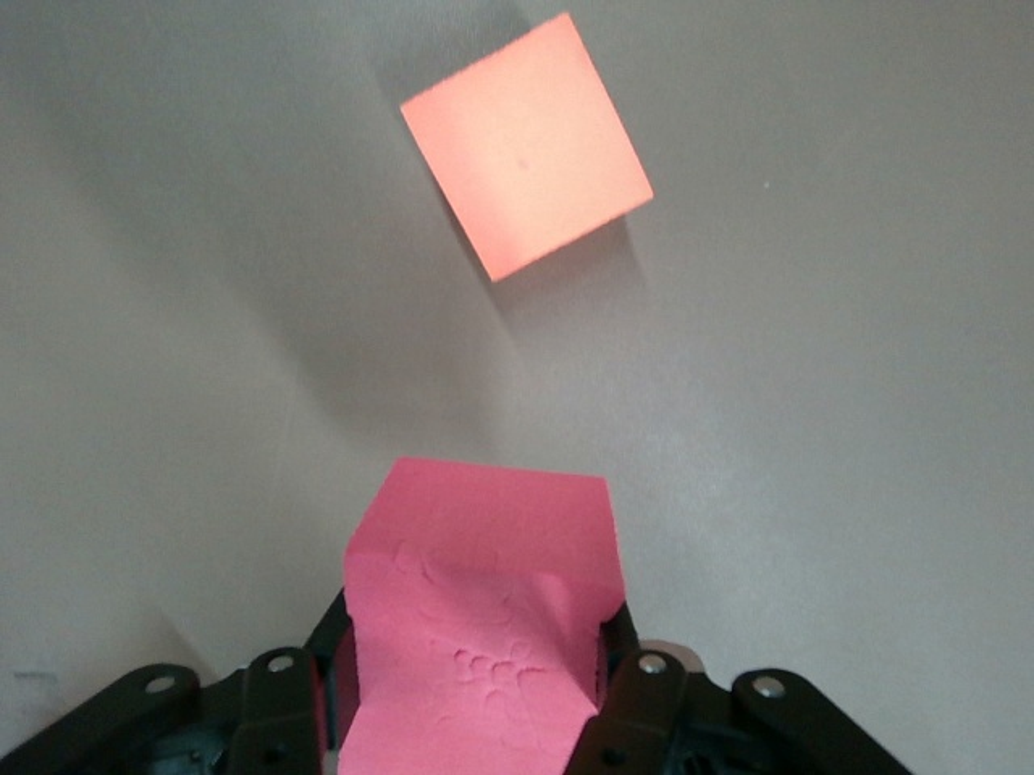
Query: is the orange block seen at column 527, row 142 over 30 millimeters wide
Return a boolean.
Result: True
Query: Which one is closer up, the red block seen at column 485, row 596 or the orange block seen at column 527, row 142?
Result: Should be the red block.
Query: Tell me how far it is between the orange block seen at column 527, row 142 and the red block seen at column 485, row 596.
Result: Roughly 137 millimeters in a straight line.
